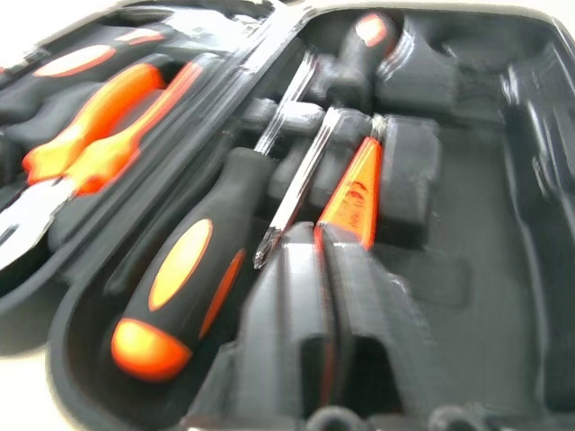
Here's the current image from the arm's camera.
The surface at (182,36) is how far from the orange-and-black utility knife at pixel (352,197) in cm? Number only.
17.1
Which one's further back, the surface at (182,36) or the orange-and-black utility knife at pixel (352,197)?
surface at (182,36)
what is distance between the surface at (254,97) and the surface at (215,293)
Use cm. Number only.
10.1
